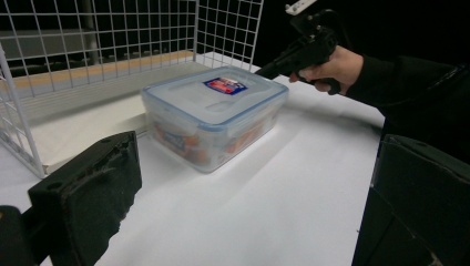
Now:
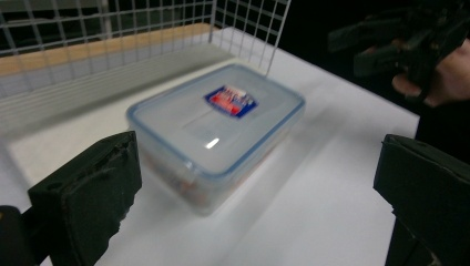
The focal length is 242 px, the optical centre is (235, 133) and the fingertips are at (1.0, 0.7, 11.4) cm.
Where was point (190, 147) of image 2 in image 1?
[193, 109]
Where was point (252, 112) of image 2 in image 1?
[243, 92]
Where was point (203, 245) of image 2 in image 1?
[205, 195]
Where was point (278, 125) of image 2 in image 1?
[267, 101]
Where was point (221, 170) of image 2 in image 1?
[218, 122]
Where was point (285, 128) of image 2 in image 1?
[272, 104]
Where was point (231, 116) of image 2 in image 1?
[225, 94]
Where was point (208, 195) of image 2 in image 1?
[209, 151]
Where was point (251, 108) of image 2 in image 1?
[242, 89]
